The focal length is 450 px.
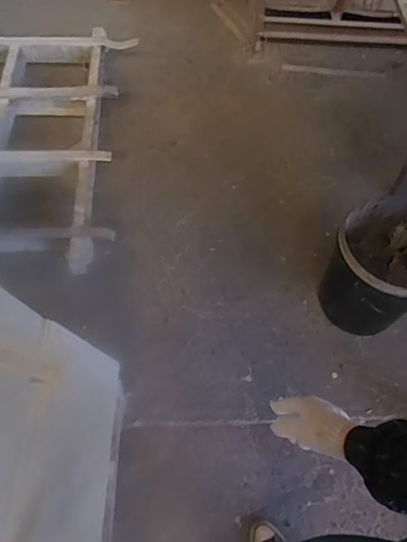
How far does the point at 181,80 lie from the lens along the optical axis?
6.854ft

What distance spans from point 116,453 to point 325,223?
116.7 centimetres

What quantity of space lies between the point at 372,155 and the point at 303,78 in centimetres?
47.0

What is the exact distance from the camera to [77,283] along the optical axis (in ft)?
4.809

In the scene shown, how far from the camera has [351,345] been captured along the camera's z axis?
4.791 ft

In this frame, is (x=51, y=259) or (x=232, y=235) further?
(x=232, y=235)

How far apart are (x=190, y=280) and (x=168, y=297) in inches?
3.88

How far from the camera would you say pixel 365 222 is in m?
1.374

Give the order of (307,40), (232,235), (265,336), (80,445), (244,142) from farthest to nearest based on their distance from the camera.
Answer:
(307,40) > (244,142) > (232,235) > (265,336) > (80,445)

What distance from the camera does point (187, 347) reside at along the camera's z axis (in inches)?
59.30

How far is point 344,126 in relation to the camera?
1.982m

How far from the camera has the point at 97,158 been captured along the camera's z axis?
1.565 meters

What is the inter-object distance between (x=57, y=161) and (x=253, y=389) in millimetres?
1012

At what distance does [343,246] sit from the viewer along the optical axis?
1235 millimetres

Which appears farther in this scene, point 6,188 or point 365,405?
point 6,188

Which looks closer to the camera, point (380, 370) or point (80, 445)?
point (80, 445)

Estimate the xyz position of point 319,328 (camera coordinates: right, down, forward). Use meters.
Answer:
(0.396, 0.196, 1.496)

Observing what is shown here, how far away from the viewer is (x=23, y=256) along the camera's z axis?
143.9cm

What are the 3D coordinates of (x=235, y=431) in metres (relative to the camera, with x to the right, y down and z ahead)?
(0.094, 0.468, 1.292)

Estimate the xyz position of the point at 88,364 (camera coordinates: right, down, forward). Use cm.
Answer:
(-27.1, 22.2, 107.8)

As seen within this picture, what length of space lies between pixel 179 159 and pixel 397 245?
37.90 inches

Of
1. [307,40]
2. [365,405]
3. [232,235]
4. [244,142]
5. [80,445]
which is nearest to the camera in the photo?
[80,445]

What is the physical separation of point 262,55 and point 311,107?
0.443 m
